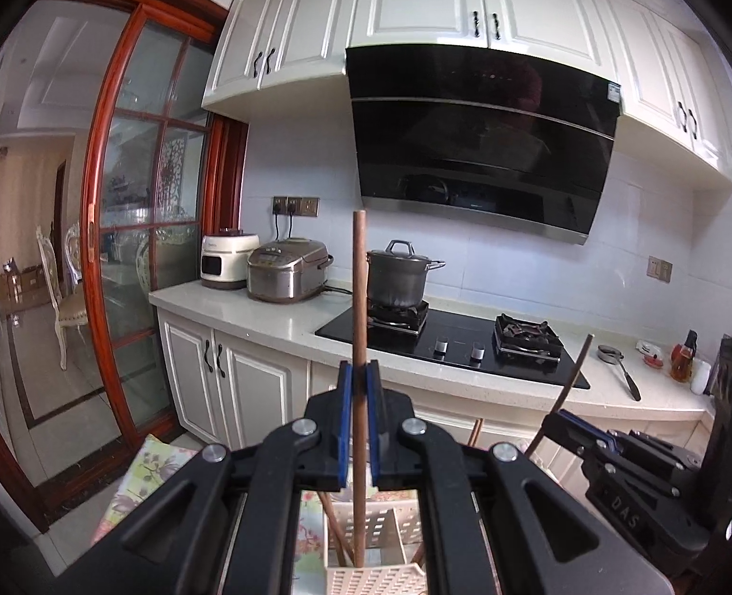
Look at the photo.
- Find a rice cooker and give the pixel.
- (289, 270)
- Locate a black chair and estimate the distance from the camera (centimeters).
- no black chair in this image
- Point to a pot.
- (399, 275)
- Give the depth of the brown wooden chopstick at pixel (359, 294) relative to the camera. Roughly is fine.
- 13 centimeters
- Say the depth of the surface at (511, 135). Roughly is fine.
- 75 centimeters
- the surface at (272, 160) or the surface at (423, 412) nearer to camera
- the surface at (423, 412)
